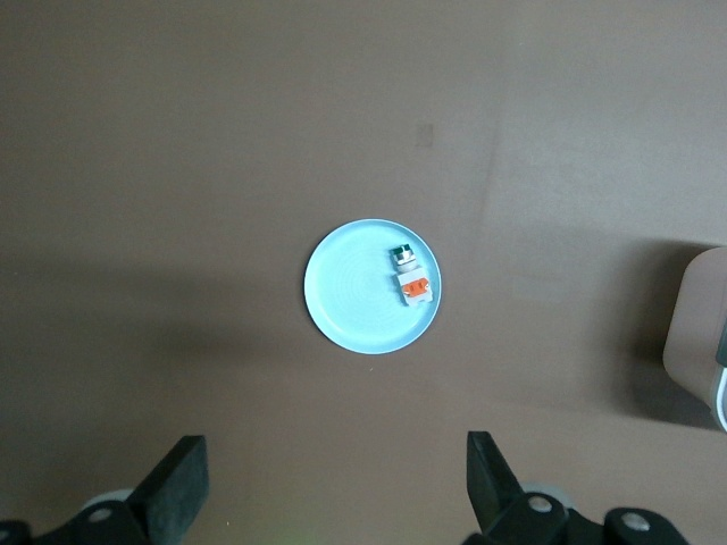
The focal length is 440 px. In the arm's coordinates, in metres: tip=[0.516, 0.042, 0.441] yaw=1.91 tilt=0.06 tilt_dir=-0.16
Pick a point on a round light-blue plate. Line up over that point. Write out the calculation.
Round light-blue plate: at (353, 290)
Spot straight below the gripper: (370, 276)
Offset right in the picture ≈ -0.022 m
Offset up in the picture ≈ -0.019 m
Picture right, in the arm's axes = (cos(yaw), sin(yaw)) = (cos(1.91), sin(1.91)) = (-0.333, 0.943)
Picture up, in the arm's axes = (-sin(yaw), cos(yaw)) = (-0.943, -0.333)
Move = offset right × picture right + offset up × picture up = -0.022 × (-0.333, 0.943) + (-0.019) × (-0.943, -0.333) = (0.025, -0.014) m
Goal = tip + move = (0.516, 0.042) + (0.025, -0.014) = (0.541, 0.028) m
Length of the move = √(0.025² + (-0.014)²) = 0.029 m
Lined up before moving (within 0.02 m)? 0.029 ≥ 0.02, so no
